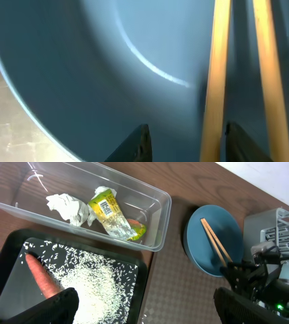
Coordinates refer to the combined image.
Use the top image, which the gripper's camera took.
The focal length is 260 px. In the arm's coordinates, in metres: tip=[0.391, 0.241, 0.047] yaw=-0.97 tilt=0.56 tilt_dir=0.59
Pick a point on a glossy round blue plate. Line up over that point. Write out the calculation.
Glossy round blue plate: at (90, 28)
Where the gripper would land: (182, 126)
Offset right in the picture ≈ -0.052 m
Offset up in the picture ≈ 0.053 m
Picture right, in the arm's axes = (cos(yaw), sin(yaw)) = (cos(-0.97), sin(-0.97)) = (0.565, -0.825)
Picture up, in the arm's axes = (-sin(yaw), cos(yaw)) = (0.825, 0.565)
Move = offset right × picture right + offset up × picture up = -0.052 × (0.565, -0.825) + 0.053 × (0.825, 0.565) = (0.014, 0.073) m
Target = tip + move = (0.391, 0.241) + (0.014, 0.073) = (0.405, 0.314) m
Length of the move = √(0.014² + 0.073²) = 0.074 m
Lined up to begin with (within 0.02 m)? 0.074 ≥ 0.02, so no
